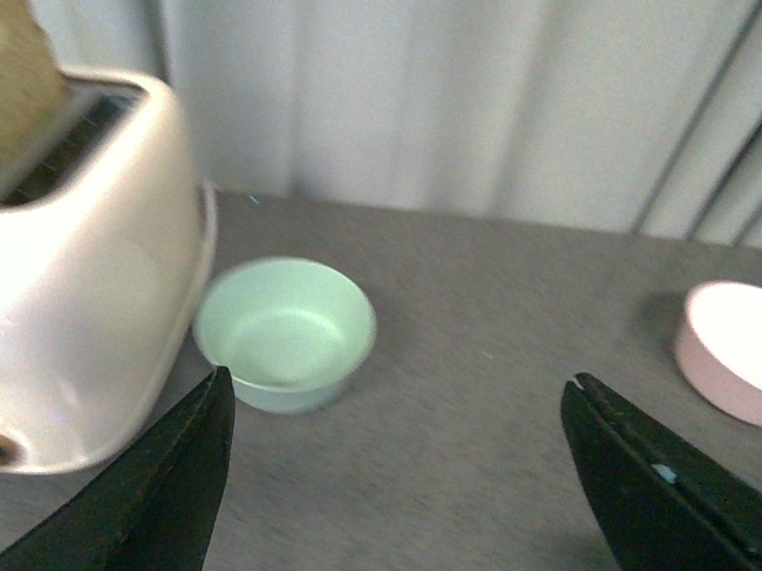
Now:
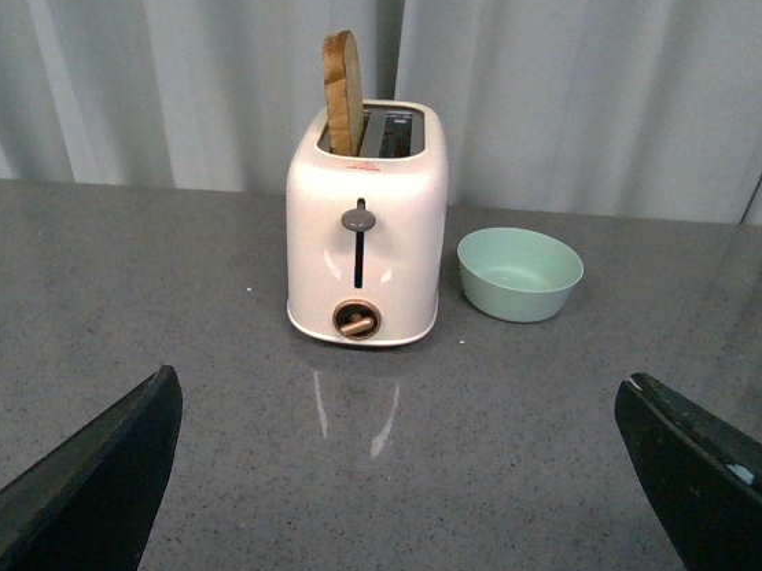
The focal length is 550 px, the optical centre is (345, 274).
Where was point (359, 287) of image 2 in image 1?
out of view
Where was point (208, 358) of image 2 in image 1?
out of view
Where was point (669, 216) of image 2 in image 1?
[547, 220]
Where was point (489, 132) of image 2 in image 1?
[313, 102]
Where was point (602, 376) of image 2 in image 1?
[361, 516]
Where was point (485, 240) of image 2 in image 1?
[265, 274]
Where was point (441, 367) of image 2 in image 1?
hidden
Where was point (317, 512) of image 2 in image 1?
out of view
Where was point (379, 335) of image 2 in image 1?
[23, 462]
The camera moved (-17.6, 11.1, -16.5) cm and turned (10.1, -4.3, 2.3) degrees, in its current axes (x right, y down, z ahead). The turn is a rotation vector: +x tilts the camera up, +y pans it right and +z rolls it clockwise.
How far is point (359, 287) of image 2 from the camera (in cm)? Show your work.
In image 1: out of view, so can't triangulate
Estimated depth ≈ 42.8 cm
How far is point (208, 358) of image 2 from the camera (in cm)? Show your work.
In image 1: out of view, so can't triangulate
Estimated depth ≈ 46.6 cm
